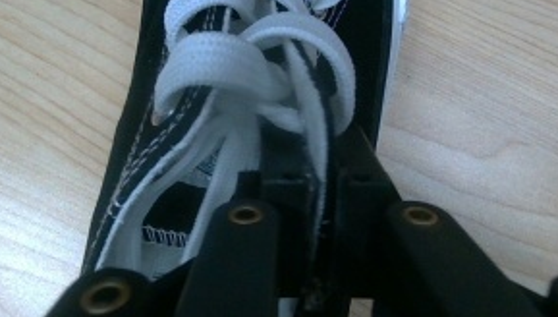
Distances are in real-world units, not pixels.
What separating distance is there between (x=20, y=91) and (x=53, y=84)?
0.041 feet

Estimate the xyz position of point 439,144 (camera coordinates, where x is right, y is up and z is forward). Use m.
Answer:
(0.060, 0.006, 0.159)

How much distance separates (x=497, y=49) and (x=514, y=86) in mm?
16

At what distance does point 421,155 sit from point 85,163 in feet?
0.407

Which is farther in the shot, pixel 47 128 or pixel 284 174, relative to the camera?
pixel 47 128

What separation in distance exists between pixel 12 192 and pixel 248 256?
0.125m

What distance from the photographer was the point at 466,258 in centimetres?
6.3

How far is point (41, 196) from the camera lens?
0.149 m

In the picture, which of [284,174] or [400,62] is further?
[400,62]

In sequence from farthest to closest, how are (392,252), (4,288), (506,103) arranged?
(506,103) → (4,288) → (392,252)

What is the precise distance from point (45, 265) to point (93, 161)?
39 millimetres

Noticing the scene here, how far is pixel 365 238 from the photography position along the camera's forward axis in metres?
0.080

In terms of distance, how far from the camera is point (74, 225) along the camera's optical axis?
14.7 centimetres

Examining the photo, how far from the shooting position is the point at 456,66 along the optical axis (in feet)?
0.543

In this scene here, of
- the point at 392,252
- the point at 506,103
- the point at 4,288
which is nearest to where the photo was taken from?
the point at 392,252

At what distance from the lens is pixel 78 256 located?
0.146 metres

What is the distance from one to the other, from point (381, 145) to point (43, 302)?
130 mm

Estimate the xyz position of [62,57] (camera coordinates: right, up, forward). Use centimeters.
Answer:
(-8.5, 4.0, 15.9)

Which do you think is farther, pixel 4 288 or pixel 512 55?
pixel 512 55

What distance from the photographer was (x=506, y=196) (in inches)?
6.16

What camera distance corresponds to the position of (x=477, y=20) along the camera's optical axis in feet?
0.557

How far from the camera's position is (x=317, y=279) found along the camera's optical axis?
0.291 ft

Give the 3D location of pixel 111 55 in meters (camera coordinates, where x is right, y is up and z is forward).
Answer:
(-0.066, 0.041, 0.160)
